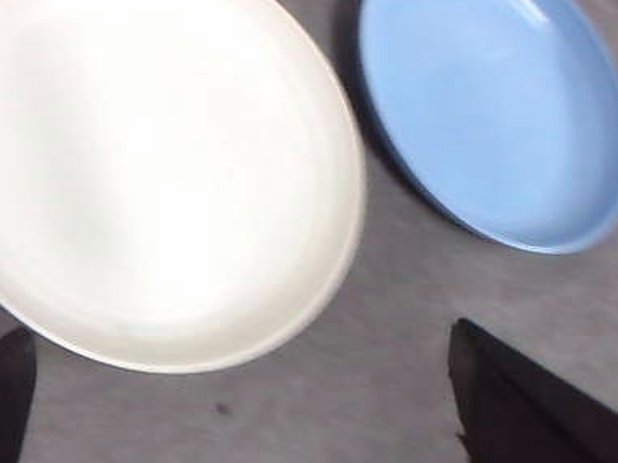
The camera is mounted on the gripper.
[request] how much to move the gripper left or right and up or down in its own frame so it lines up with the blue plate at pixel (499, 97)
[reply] Right 6.2 inches, down 2.0 inches
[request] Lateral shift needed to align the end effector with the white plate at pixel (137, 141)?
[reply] Left 2.0 inches
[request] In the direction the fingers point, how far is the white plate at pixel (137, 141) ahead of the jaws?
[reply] 8.8 inches
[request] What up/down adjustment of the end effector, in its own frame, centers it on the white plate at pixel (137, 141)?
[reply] Down 1.5 inches
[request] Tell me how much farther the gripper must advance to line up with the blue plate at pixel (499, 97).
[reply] 13.5 inches
